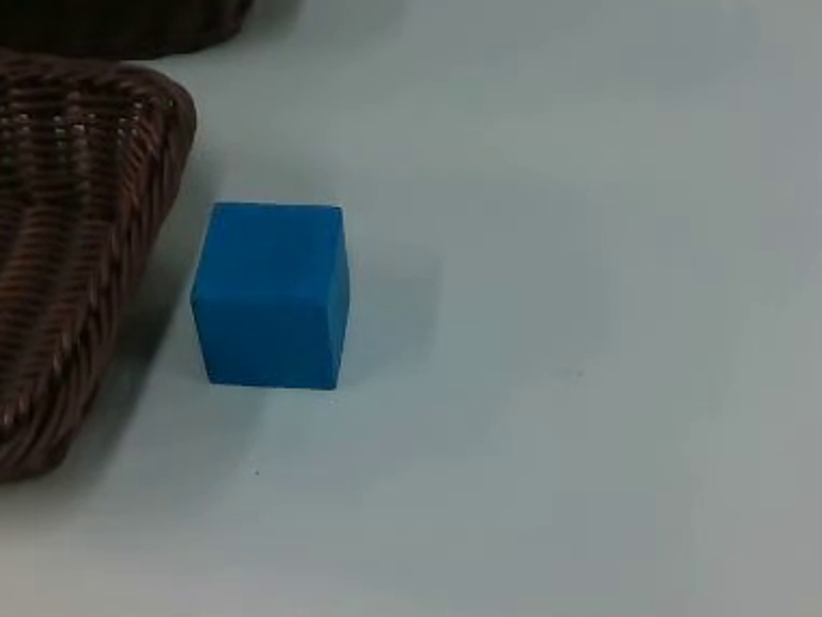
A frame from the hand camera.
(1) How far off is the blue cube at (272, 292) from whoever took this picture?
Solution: about 46.1 cm
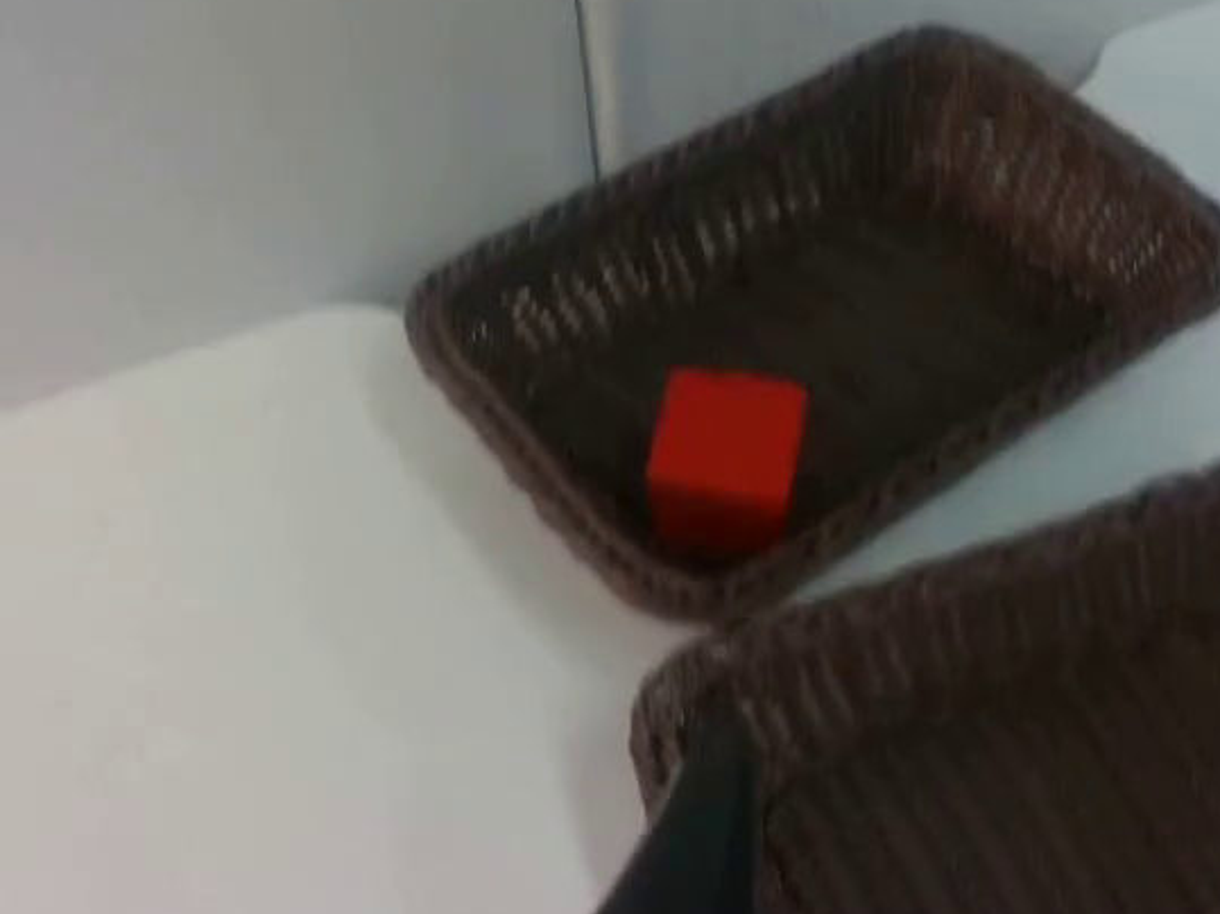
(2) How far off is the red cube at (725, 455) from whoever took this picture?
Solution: about 47.9 cm
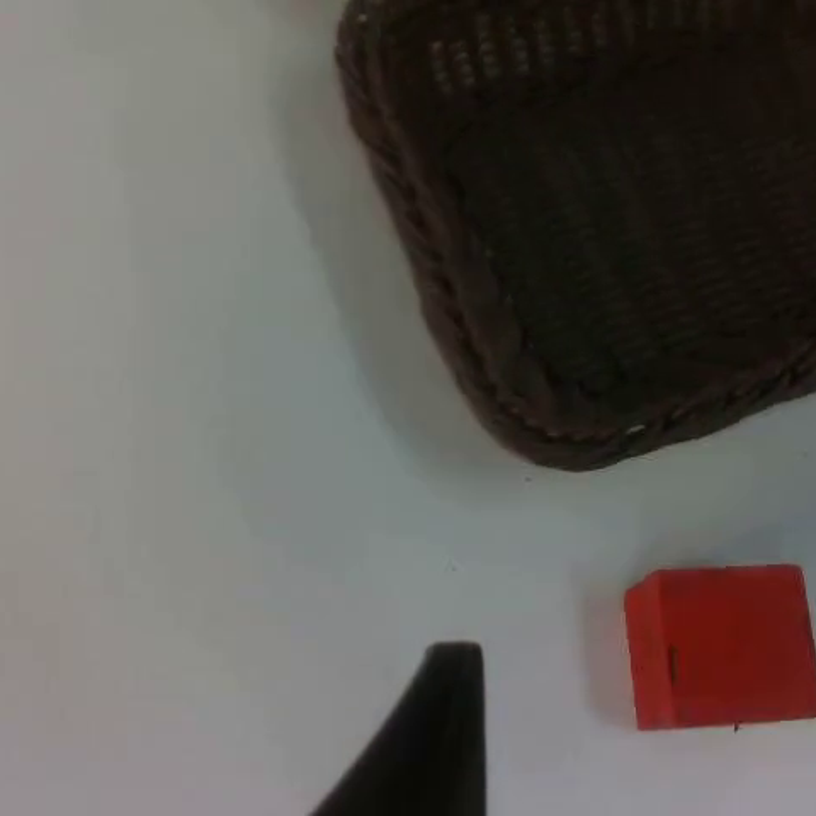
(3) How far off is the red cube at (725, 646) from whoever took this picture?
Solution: about 33.1 cm
